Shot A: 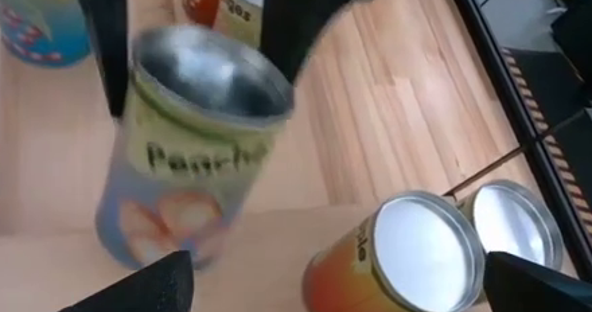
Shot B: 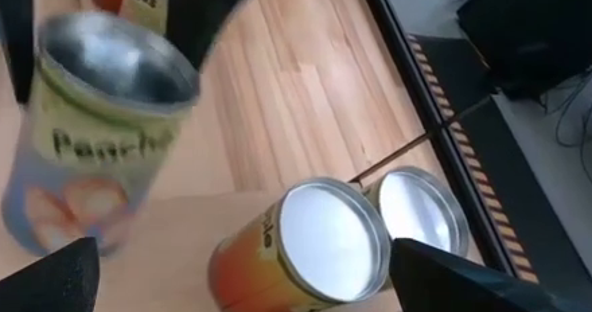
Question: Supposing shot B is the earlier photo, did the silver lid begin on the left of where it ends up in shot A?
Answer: yes

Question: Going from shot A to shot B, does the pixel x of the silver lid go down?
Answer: yes

